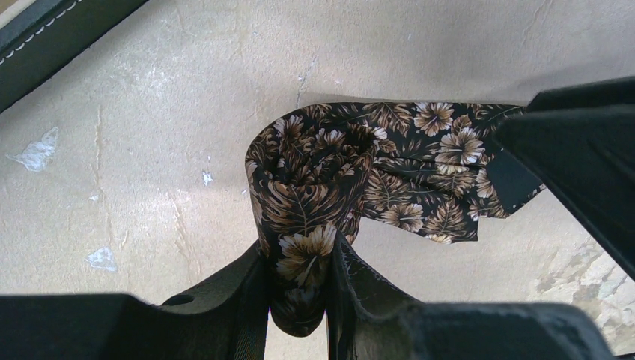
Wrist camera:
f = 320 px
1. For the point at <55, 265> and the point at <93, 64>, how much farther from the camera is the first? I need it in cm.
roughly 3.6 centimetres
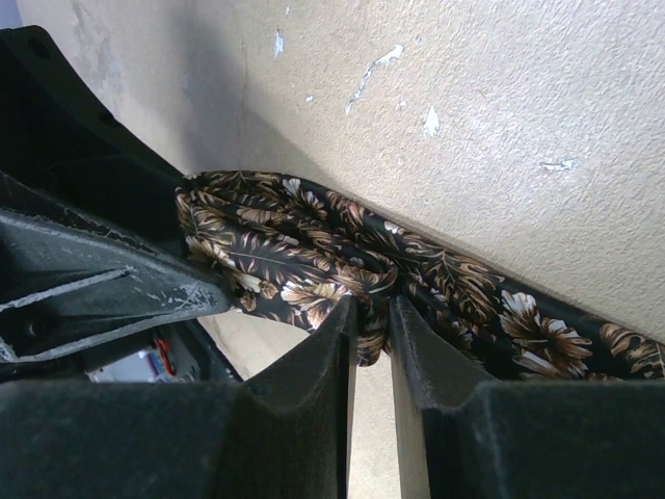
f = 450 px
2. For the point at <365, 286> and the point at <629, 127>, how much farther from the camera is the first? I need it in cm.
roughly 5.4 centimetres
